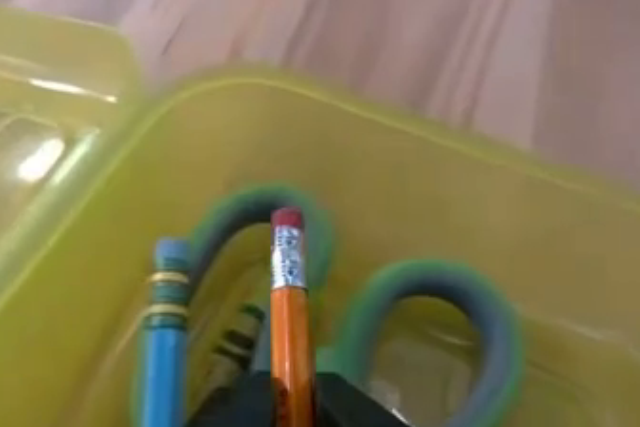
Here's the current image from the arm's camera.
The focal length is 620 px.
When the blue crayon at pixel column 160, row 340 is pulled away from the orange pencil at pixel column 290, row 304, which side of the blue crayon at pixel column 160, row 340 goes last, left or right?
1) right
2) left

1)

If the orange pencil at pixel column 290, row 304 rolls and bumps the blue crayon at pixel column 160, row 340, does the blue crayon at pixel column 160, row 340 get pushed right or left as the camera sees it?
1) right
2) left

2)

